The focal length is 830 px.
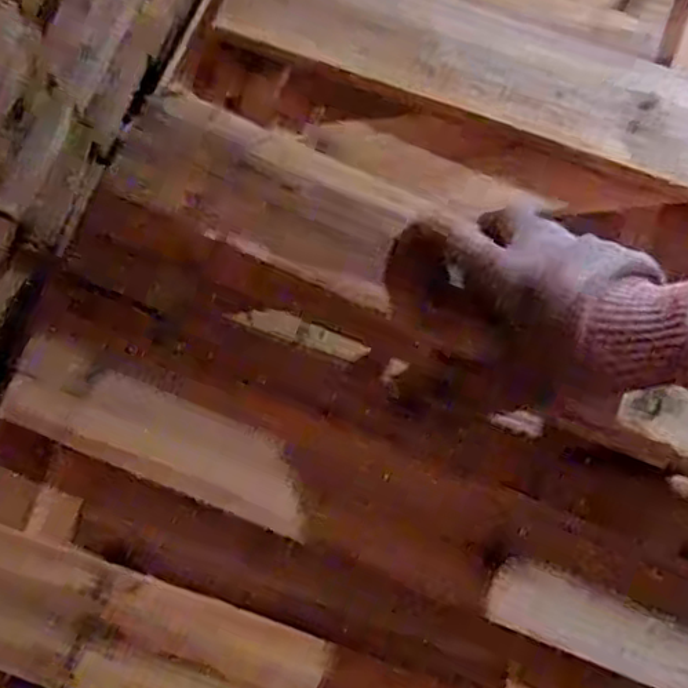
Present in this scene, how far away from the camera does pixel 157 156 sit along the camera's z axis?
0.536m

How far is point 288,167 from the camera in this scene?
543 millimetres

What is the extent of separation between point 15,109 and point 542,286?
12.73 inches

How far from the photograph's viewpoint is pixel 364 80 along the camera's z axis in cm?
60.5

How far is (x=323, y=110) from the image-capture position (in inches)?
23.92

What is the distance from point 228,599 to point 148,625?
0.054 m

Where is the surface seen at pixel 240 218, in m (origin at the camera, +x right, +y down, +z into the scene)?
(-0.067, -0.081, 0.534)

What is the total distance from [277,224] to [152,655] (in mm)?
291

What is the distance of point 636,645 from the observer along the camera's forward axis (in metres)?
0.546

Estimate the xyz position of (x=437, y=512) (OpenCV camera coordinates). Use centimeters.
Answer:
(6.3, 11.4, 56.4)

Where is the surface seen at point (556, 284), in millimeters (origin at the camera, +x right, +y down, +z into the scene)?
(125, -35, 502)

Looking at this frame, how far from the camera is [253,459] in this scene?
56.4 cm

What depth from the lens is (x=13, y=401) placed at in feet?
1.793

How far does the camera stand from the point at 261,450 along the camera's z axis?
56.7cm

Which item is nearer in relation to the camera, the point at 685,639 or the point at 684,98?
the point at 685,639

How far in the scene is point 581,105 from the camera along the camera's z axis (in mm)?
604

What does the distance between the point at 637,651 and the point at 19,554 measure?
41.1cm

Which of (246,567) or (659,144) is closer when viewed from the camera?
(246,567)

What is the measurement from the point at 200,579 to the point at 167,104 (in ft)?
1.035

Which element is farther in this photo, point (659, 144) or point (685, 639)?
point (659, 144)

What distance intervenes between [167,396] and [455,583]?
0.768 feet
